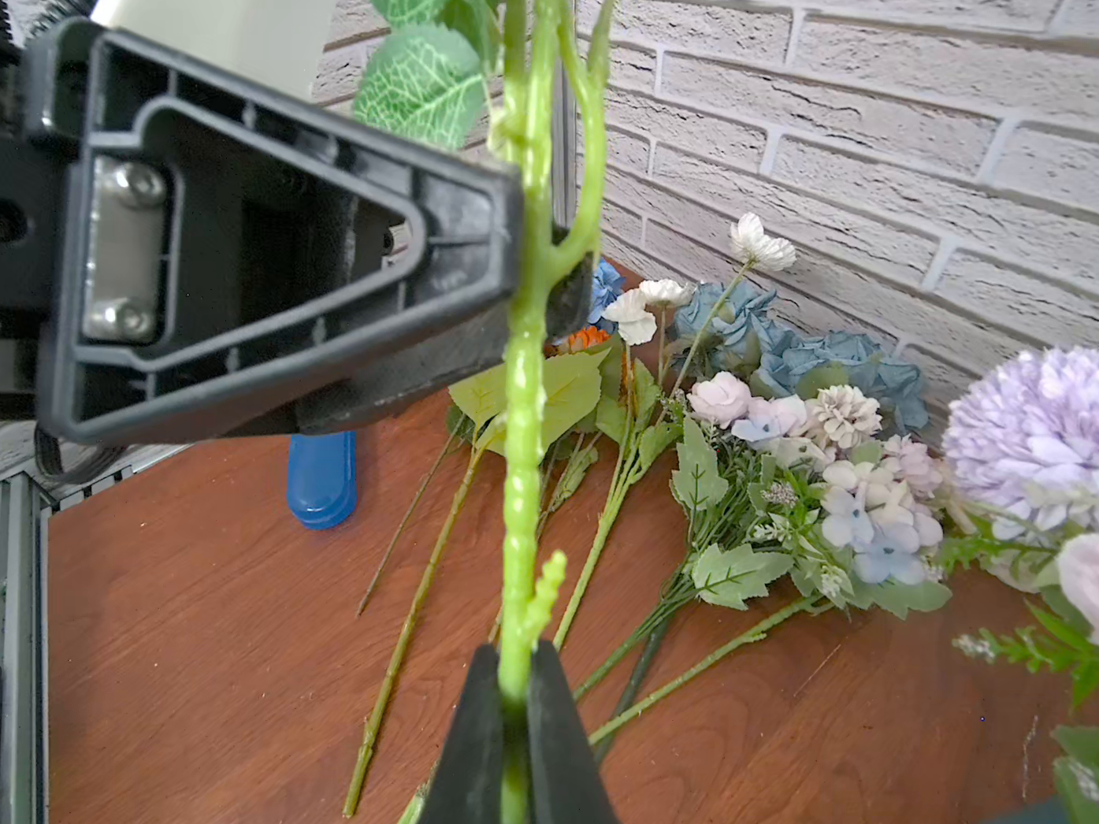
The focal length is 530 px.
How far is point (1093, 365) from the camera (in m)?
0.157
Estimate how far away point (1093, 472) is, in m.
0.147
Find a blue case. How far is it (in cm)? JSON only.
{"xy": [325, 488], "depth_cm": 47.1}
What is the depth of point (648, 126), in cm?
64.0
